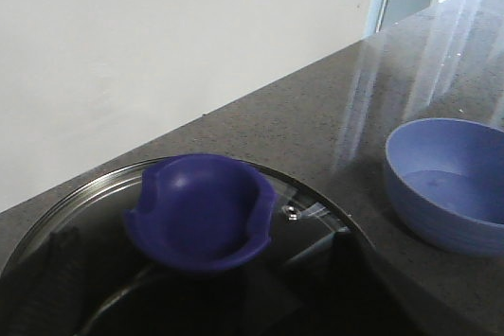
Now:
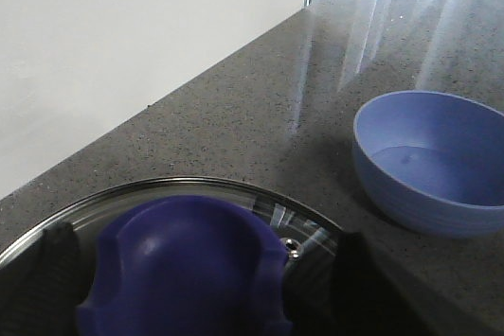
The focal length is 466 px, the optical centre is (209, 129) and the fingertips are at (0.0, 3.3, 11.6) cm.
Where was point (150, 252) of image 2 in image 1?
[180, 187]
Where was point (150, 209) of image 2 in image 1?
[182, 160]
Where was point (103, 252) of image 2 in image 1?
[146, 183]
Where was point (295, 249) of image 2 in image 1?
[294, 214]
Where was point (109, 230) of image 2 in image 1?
[151, 169]
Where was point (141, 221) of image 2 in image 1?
[175, 166]
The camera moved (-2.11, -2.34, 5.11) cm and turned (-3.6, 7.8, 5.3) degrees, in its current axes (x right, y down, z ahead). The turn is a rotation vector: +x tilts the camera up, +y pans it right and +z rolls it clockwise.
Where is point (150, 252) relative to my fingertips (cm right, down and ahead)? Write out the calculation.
Same point in image 1: (180, 187)
Lens distortion: small
Without the rotation = (180, 187) rotated by (3.6, -7.8, -5.3) degrees = (120, 164)
Parallax in y = 164 - 252 = -88 px
Pixels from centre = 164 - 129 = 35 px
Depth = (focal length * move down - pixels from centre * move ahead) / parallax = (466 * (-2.34) - 35 * 5.11) / (-88) = (-1090.44 - 178.85) / (-88) = -1269.29 / (-88) = 14.4 cm
Right of the camera = (x - centre x) * depth / focal length = (150 - 209) * 14.4 / 466 = -1.8 cm
Down from the camera = (y - centre y) * depth / focal length = (252 - 129) * 14.4 / 466 = 3.8 cm
From the fingertips = (right, down, depth) - fingertips = (-1.8, 3.8, 14.4) - (0.0, 3.3, 11.6) = (-1.8, 0.5, 2.8) cm
Between the fingers? no
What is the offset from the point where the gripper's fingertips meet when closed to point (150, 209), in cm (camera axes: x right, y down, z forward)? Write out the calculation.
Same point in image 1: (182, 160)
Lens distortion: small
Without the rotation = (182, 160) rotated by (3.6, -7.8, -5.3) degrees = (119, 136)
Parallax in y = 136 - 209 = -73 px
Pixels from centre = 136 - 129 = 7 px
Depth = (focal length * move down - pixels from centre * move ahead) / parallax = (466 * (-2.34) - 7 * 5.11) / (-73) = (-1090.44 - 35.77) / (-73) = -1126.21 / (-73) = 15.4 cm
Right of the camera = (x - centre x) * depth / focal length = (150 - 209) * 15.4 / 466 = -1.9 cm
Down from the camera = (y - centre y) * depth / focal length = (209 - 129) * 15.4 / 466 = 2.6 cm
From the fingertips = (right, down, depth) - fingertips = (-1.9, 2.6, 15.4) - (0.0, 3.3, 11.6) = (-1.9, -0.7, 3.8) cm
Between the fingers? no
